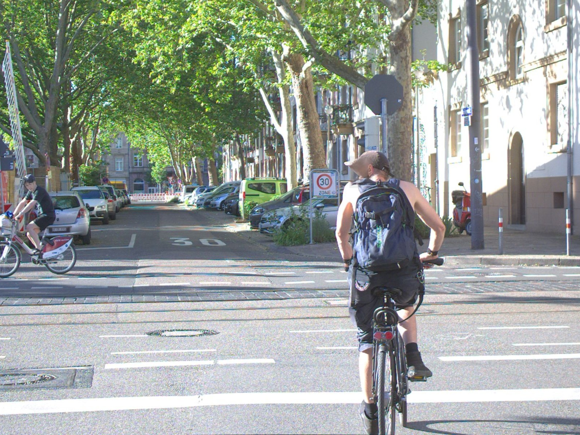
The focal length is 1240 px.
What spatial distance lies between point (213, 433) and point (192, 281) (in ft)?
44.7

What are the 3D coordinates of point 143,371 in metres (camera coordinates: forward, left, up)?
(10.80, 1.27, -1.33)

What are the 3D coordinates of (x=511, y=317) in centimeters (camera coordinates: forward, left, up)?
(1507, -268, -120)

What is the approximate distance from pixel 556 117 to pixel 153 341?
22.4 meters

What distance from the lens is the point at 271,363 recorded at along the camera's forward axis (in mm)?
11137

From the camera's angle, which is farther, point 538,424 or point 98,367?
point 98,367

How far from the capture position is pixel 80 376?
1047 centimetres

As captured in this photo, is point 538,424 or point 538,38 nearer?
point 538,424

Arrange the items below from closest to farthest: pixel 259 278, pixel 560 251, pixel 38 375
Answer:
pixel 38 375 → pixel 259 278 → pixel 560 251

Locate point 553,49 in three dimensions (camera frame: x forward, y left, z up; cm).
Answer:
(3327, -706, 446)

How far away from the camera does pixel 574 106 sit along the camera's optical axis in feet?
106

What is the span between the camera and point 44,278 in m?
22.8

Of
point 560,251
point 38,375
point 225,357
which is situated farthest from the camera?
point 560,251

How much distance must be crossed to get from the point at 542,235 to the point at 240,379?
2342cm

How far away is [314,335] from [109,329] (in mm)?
2514

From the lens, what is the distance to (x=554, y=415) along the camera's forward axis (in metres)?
8.69

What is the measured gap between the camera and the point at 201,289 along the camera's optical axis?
20.0m

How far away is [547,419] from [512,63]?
2959 centimetres

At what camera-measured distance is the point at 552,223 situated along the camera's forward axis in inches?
1326

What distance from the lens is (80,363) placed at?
439 inches

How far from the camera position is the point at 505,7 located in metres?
37.8

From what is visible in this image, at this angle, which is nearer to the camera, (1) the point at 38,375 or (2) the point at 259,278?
(1) the point at 38,375

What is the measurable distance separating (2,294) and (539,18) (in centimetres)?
1998
